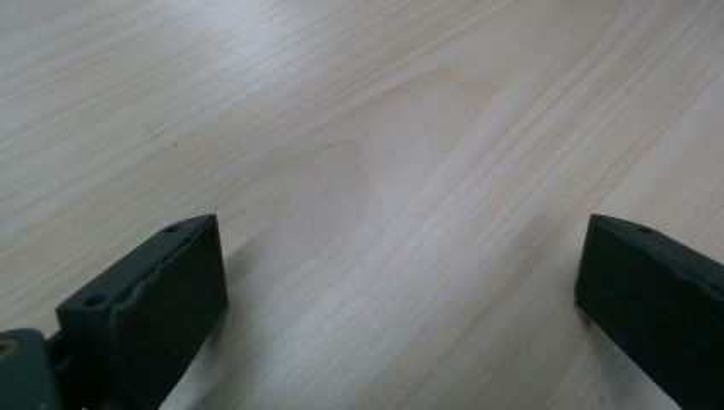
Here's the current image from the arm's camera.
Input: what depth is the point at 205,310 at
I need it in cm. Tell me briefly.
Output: About 7.7 centimetres from the camera.
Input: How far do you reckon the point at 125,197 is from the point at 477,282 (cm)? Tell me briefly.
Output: About 10.7 centimetres.
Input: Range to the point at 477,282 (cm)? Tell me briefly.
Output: The point at 477,282 sits about 10.1 centimetres away.
